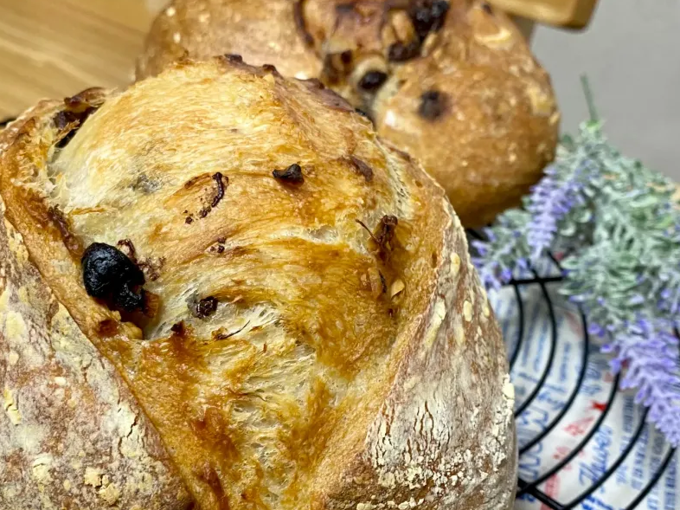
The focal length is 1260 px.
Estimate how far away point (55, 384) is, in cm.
31.2
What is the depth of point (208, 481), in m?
0.318
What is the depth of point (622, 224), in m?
0.447
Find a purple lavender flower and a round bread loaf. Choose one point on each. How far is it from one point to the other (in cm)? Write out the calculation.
Purple lavender flower: at (553, 204), depth ≈ 44.8 cm
Round bread loaf: at (208, 371), depth ≈ 32.0 cm
Difference in the image plane ≈ 12.9 cm
Depth difference = 44.8 − 32.0 = 12.8 cm
Total distance = √(difference in the image plane² + depth difference²) = √(12.9² + 12.8²) = 18.2 cm
